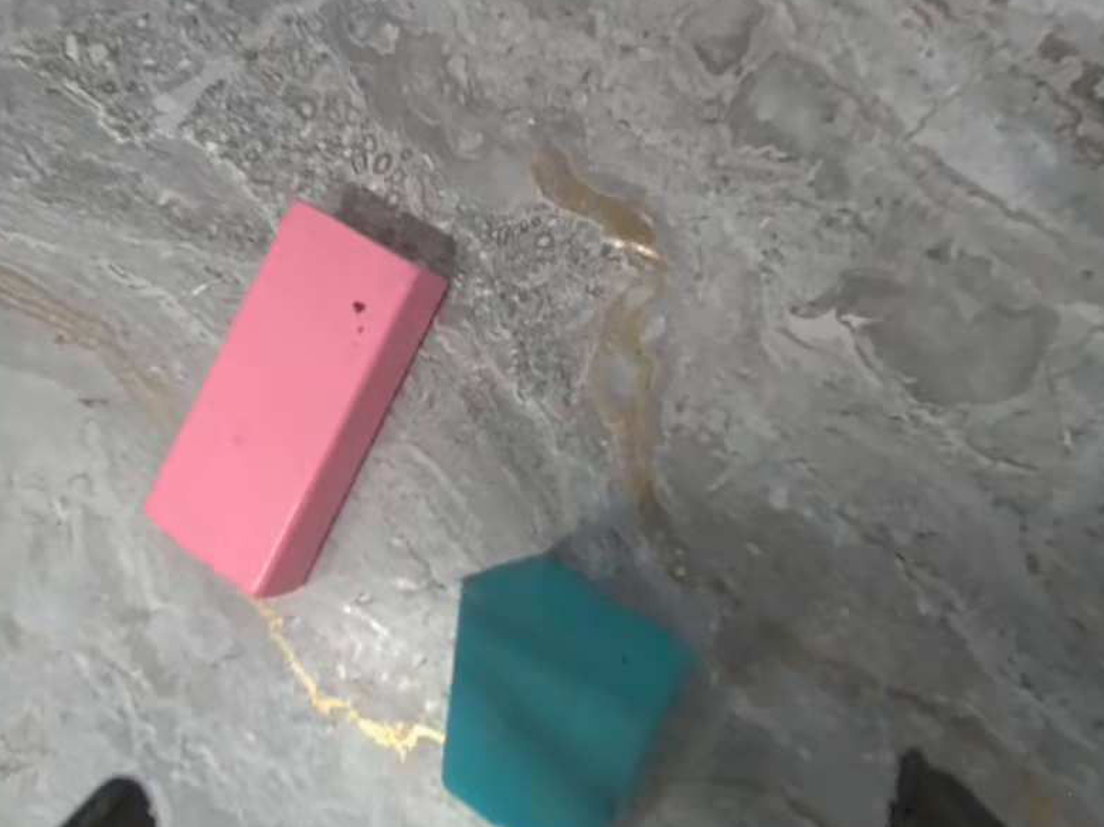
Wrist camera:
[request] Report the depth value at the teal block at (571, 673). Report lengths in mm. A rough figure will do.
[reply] Around 145 millimetres
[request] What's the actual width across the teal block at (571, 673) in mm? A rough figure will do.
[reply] Around 31 millimetres
